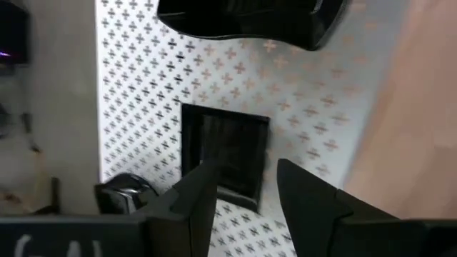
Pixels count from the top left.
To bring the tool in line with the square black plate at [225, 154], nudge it left.
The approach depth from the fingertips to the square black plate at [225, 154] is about 49 millimetres.
